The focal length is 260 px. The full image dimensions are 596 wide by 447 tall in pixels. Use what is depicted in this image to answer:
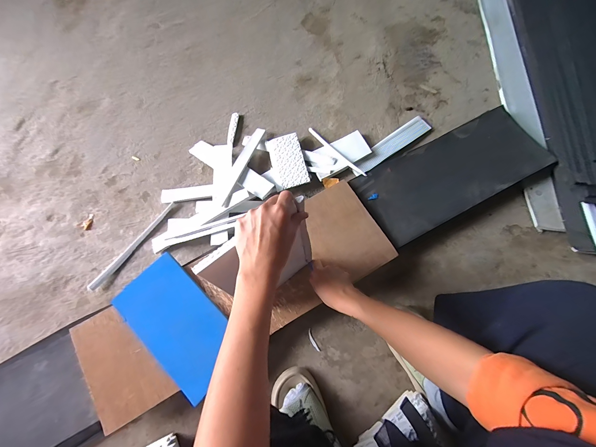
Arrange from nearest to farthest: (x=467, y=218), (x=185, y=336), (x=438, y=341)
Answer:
1. (x=438, y=341)
2. (x=185, y=336)
3. (x=467, y=218)

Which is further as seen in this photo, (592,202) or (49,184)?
(49,184)

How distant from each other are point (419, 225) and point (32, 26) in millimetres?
1472

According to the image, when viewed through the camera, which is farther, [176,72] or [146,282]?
[176,72]

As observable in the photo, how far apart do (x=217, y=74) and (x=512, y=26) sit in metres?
0.971

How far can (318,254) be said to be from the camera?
23.60 inches

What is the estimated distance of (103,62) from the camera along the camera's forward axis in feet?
2.912

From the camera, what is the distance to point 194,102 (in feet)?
2.699

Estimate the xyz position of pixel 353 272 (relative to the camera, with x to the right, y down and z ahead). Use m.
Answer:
(0.128, 0.113, 0.600)

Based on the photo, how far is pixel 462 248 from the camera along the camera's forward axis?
0.678 m

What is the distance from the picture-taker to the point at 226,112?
2.684 feet

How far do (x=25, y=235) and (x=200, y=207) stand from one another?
0.477 m

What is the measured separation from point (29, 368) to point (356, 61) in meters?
1.178

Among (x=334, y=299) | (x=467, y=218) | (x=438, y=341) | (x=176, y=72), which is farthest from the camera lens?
(x=176, y=72)

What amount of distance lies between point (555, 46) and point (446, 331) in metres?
0.819

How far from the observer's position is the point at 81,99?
0.828m

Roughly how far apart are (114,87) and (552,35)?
4.142 ft

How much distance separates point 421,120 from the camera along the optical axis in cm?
77.3

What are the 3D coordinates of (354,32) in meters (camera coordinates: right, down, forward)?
(0.197, -0.668, 0.913)

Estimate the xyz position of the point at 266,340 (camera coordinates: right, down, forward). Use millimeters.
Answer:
(-32, 120, 268)

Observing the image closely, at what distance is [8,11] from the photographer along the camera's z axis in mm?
962

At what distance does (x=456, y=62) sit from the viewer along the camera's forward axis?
864 mm

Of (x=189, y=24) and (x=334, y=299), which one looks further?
(x=189, y=24)
